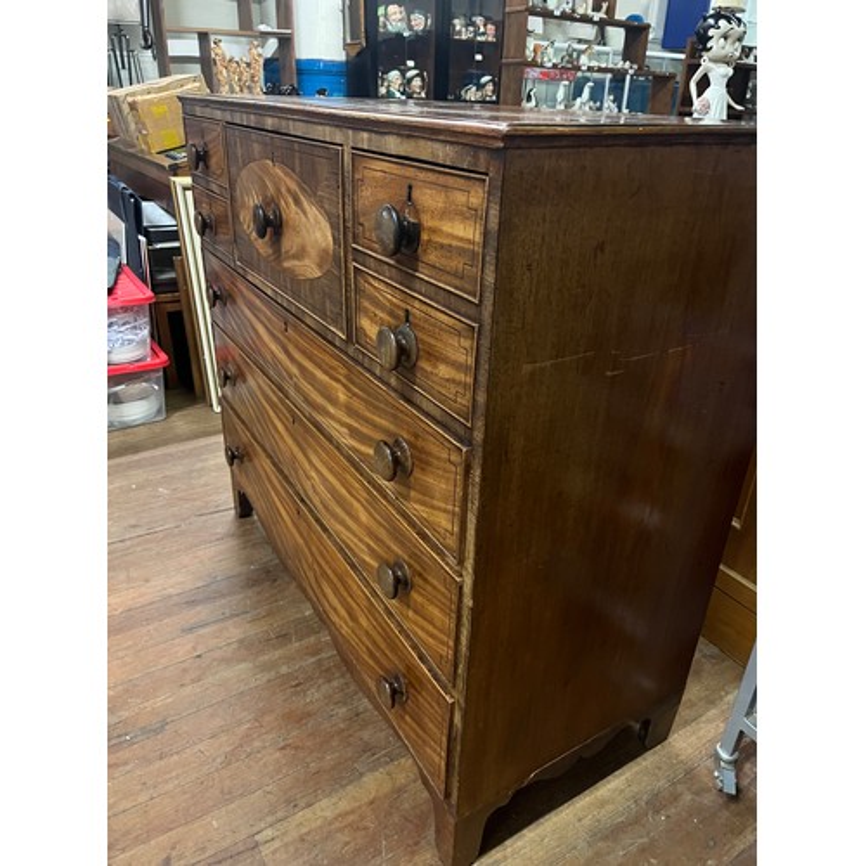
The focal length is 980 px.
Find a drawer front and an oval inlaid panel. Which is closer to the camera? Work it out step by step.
Drawer front: at (345, 608), depth: about 205.0 cm
Oval inlaid panel: at (295, 215), depth: about 183.8 cm
Comparison: 183.8 < 205.0
Closer to the camera: oval inlaid panel
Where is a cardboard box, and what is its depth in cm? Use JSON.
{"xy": [146, 89], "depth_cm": 374.3}
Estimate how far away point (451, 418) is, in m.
1.603
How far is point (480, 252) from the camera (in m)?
1.491
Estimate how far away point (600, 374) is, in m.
1.618
